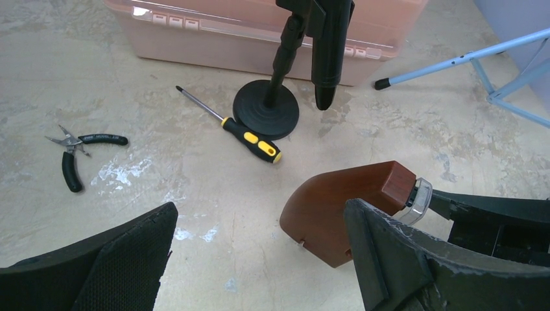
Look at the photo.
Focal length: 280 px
The left/right gap between the gripper fingers and the yellow-and-black screwdriver @ column 262, row 147 measures 1.7cm to the left.
Depth-wise, along the approach, the yellow-and-black screwdriver @ column 262, row 147 lies in front of the fingers by 20.5cm.
